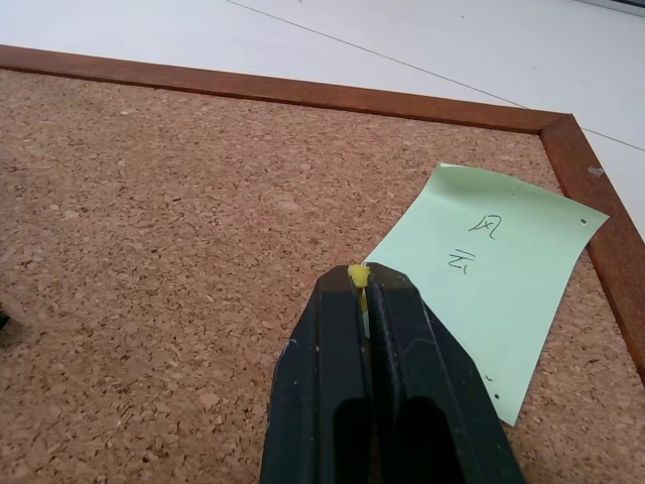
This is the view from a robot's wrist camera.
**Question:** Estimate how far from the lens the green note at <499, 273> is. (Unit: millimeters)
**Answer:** It's about 113 mm away.

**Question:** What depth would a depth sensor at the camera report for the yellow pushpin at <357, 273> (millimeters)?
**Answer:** That's 95 mm.

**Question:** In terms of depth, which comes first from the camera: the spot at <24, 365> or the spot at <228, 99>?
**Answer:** Closer: the spot at <24, 365>

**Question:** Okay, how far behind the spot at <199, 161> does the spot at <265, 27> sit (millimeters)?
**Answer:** Estimated 104 mm.

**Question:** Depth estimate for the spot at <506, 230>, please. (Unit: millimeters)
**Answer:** Approximately 125 mm.

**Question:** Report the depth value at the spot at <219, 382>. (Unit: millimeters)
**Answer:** 88 mm, roughly.

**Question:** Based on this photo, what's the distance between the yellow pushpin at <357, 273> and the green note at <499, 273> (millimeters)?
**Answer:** Straight line: 47 mm.

